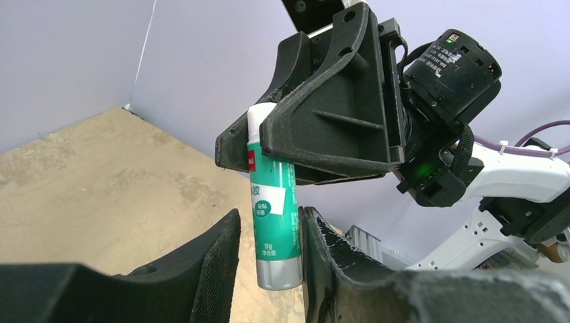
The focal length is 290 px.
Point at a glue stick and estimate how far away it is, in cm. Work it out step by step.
Pixel: (271, 173)
Endpoints: (251, 198), (295, 194)
Apparent size = sqrt((295 - 251)^2 + (198 - 194)^2) = 44 px
True size ≈ 1.8 cm
Depth = focal length * true size / apparent size = 290 * 1.8 / 44 = 11.9 cm
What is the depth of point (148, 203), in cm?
57.6
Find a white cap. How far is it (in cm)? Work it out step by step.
Pixel: (258, 112)
Endpoints: (248, 135), (264, 103)
Apparent size = sqrt((264 - 248)^2 + (135 - 103)^2) = 36 px
True size ≈ 1.5 cm
Depth = focal length * true size / apparent size = 290 * 1.5 / 36 = 12.1 cm
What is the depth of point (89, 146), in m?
0.613
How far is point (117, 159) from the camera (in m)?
0.624
